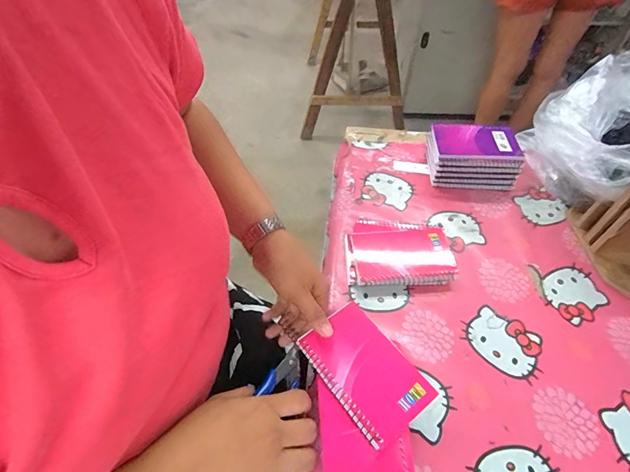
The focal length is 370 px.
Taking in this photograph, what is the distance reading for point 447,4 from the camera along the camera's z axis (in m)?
1.539

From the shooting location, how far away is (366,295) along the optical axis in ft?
1.589

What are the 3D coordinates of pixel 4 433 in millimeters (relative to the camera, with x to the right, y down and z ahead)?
(-139, 88, 163)

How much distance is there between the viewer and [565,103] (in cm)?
55.2

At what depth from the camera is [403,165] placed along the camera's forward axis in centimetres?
64.4

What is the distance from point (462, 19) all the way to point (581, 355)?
152.1 centimetres

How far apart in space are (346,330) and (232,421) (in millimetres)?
157

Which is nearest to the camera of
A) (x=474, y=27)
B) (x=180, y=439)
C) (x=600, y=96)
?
(x=180, y=439)

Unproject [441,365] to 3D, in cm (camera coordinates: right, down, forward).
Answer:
(14.8, 15.1, 42.7)

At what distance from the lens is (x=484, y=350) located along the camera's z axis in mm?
441

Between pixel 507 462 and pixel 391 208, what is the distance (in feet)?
1.148

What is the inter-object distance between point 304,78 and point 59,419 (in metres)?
2.190

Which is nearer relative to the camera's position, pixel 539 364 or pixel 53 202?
pixel 53 202

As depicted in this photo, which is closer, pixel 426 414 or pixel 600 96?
pixel 426 414

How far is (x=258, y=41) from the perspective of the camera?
2343 millimetres

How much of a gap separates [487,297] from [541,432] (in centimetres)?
15.8

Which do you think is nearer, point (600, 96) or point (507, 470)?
point (507, 470)

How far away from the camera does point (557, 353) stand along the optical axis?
1.416 ft

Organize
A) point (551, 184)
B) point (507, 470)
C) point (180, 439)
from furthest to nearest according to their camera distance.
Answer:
point (551, 184) > point (507, 470) > point (180, 439)

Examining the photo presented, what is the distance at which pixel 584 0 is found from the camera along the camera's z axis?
3.731 feet

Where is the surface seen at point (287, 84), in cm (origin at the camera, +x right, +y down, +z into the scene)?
(-15.8, -86.2, 208.4)

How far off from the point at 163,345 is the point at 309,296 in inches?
7.21

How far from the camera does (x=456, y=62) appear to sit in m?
1.655
